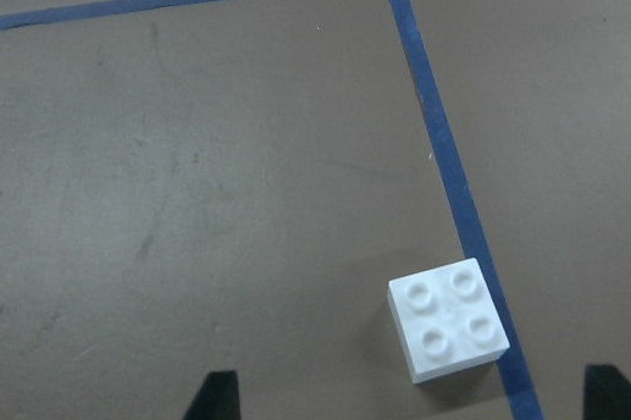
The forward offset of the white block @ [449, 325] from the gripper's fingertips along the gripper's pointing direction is 1.0 in.
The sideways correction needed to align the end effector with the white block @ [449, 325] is 0.6 in right.
